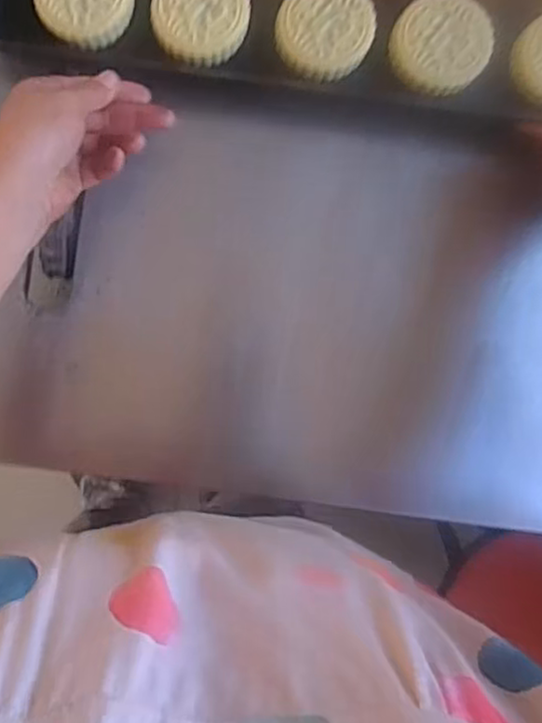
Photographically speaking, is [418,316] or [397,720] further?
[418,316]

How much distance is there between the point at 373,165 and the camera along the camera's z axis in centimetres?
52.8

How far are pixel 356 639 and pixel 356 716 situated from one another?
0.032 m

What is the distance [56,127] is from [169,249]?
16.0 centimetres

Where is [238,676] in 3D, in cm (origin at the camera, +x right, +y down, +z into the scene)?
(-1.4, 12.3, 28.1)

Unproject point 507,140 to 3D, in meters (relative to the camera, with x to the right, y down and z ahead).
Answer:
(0.174, -0.166, 0.504)

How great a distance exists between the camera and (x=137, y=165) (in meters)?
0.505

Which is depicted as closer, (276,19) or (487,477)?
(276,19)

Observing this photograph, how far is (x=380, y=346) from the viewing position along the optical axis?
1.830ft

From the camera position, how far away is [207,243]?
53.7cm

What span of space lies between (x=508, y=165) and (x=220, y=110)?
22.2 cm

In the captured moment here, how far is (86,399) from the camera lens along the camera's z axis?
52.4 cm

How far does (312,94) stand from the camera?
1.697 ft

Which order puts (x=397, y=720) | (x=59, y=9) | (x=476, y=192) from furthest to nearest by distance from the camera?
(x=476, y=192) > (x=59, y=9) > (x=397, y=720)

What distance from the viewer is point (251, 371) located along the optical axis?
1.842 ft

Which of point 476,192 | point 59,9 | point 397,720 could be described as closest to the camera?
point 397,720

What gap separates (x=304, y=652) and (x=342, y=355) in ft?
1.005

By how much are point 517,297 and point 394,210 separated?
11.5cm

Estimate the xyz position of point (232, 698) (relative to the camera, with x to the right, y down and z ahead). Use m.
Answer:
(-0.016, 0.127, 0.272)

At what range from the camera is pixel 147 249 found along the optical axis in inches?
20.57

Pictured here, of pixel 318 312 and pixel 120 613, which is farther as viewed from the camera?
pixel 318 312

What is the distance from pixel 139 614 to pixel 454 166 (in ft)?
1.298

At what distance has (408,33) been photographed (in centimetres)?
48.4
